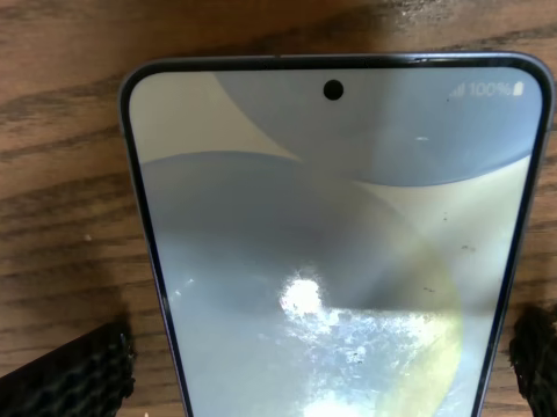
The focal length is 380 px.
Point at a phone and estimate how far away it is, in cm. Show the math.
Location: (337, 168)
Edge pixels: (145, 235), (521, 235)
Apparent size = 521 - 145 = 376 px
Real size ~ 7.5 cm
Distance = focal length * real size / apparent size = 380 * 7.5 / 376 = 7.6 cm
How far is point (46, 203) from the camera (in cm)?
8.1
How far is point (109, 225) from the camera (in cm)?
8.3
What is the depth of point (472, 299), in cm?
8.0
